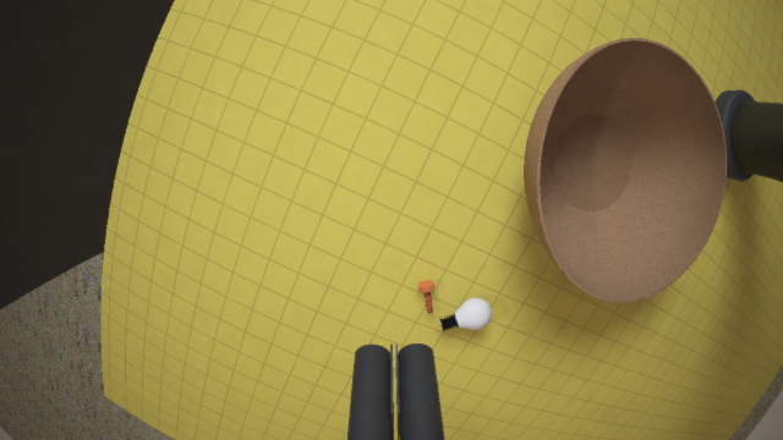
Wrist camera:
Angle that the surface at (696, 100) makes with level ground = 82 degrees
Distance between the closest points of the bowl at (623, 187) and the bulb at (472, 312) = 0.062 m
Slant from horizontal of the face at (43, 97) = 90 degrees
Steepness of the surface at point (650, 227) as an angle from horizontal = 50 degrees
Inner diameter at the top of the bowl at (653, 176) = 0.159 m
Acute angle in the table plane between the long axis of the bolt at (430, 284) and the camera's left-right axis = 79 degrees
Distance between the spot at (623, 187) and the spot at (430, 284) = 0.172 m
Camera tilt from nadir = 14 degrees
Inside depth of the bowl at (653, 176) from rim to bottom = 0.067 m
